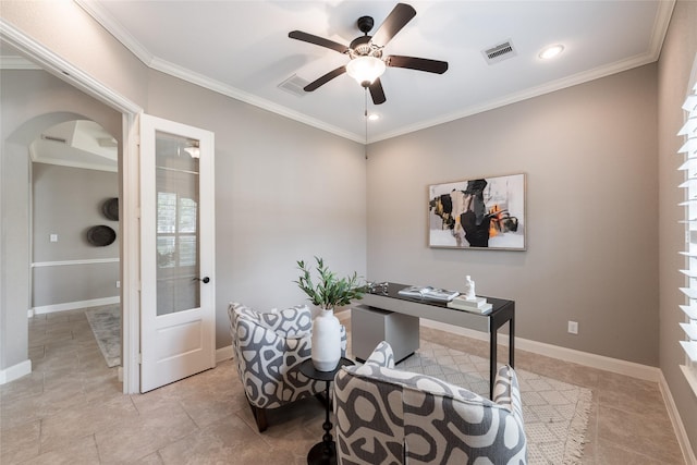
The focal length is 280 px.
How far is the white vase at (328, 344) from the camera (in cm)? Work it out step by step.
Edges: (326, 309), (326, 372)
Physical span ≈ 36.9 cm
Apparent span = 372 - 309 = 63 px
Distance = focal length × physical span / apparent span = 280 × 36.9 / 63 = 164.0 cm
